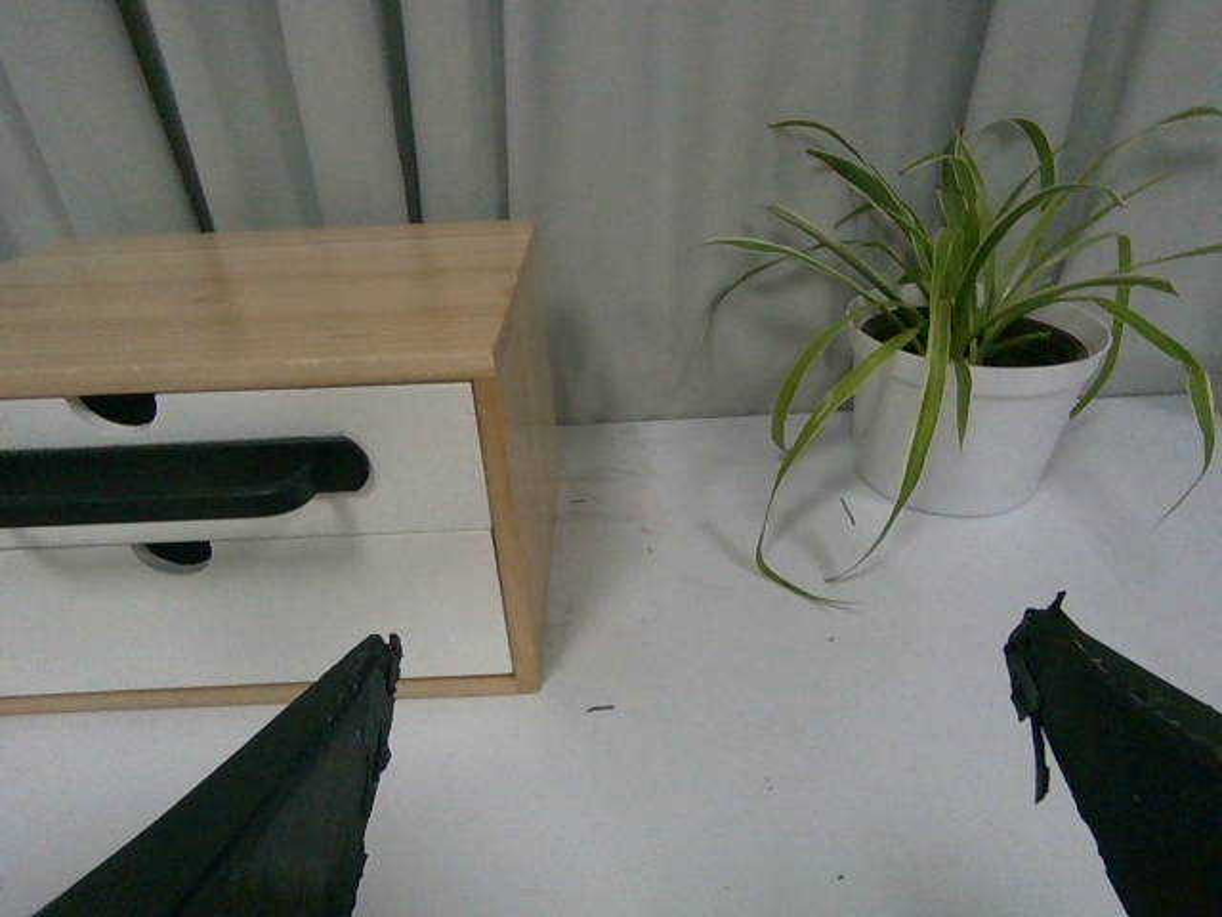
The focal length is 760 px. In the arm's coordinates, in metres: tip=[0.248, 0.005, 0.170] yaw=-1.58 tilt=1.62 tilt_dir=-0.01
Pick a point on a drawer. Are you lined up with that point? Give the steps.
Drawer: at (421, 428)
Where the gripper would land if lowered straight down: below the image
Gap right in the image: about -0.097 m
Gap up in the image: about 0.235 m
Image right, in the arm's axes = (cos(yaw), sin(yaw)) = (cos(-1.58), sin(-1.58)) = (-0.009, -1.000)
Image up, in the arm's axes = (-sin(yaw), cos(yaw)) = (1.000, -0.009)
Move = gap right * image right + gap up * image up = -0.097 * (-0.009, -1.000) + 0.235 * (1.000, -0.009) = (0.236, 0.095) m
Goal = tip + move = (0.248, 0.005) + (0.236, 0.095) = (0.484, 0.100) m
Length of the move = sqrt(0.236^2 + 0.095^2) = 0.254 m
Lined up (within 0.02 m)? 0.254 >= 0.02, so no
